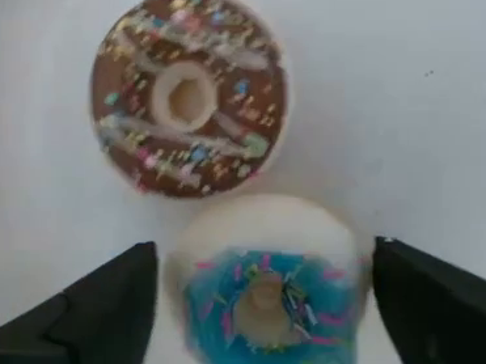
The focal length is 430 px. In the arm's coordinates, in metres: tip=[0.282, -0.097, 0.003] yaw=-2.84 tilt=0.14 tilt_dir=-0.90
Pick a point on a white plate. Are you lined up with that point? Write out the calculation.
White plate: at (455, 93)
Where the gripper would land: (261, 249)
Gap right in the image ≈ 0.048 m
Gap up in the image ≈ 0.040 m
Image right, in the arm's axes = (cos(yaw), sin(yaw)) = (cos(-2.84), sin(-2.84)) = (-0.955, -0.297)
Image up, in the arm's axes = (-sin(yaw), cos(yaw)) = (0.297, -0.955)
Move = gap right × image right + gap up × image up = 0.048 × (-0.955, -0.297) + 0.040 × (0.297, -0.955) = (-0.034, -0.052) m
New position = tip + move = (0.282, -0.097) + (-0.034, -0.052) = (0.248, -0.149) m
Distance to move = √((-0.034)² + (-0.052)²) = 0.062 m
Lined up (within 0.02 m)? 0.062 ≥ 0.02, so no
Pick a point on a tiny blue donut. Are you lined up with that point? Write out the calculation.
Tiny blue donut: at (265, 309)
Where the gripper would land: (261, 249)
Gap right in the image ≈ 0.000 m
Gap up in the image ≈ -0.007 m
Image right, in the arm's axes = (cos(yaw), sin(yaw)) = (cos(-2.84), sin(-2.84)) = (-0.955, -0.297)
Image up, in the arm's axes = (-sin(yaw), cos(yaw)) = (0.297, -0.955)
Move = gap right × image right + gap up × image up = 0.000 × (-0.955, -0.297) + (-0.007) × (0.297, -0.955) = (-0.002, 0.007) m
New position = tip + move = (0.282, -0.097) + (-0.002, 0.007) = (0.280, -0.090) m
Distance to move = √((-0.002)² + 0.007²) = 0.007 m
Lined up (within 0.02 m)? 0.007 < 0.02, so yes
